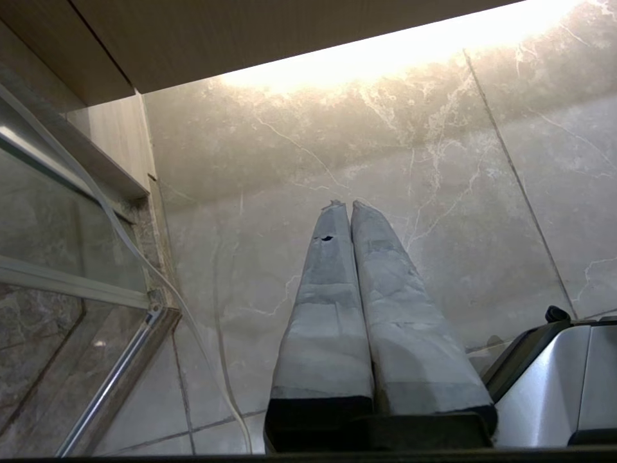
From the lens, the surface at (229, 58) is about 474 millimeters away.
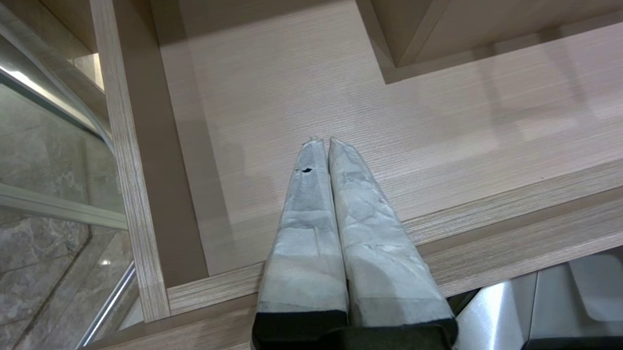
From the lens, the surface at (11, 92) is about 333 millimeters away.
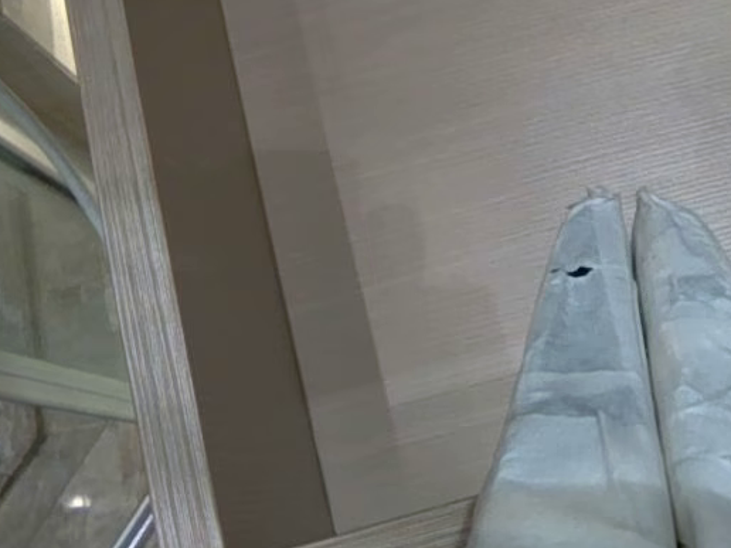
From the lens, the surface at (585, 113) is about 385 millimeters away.
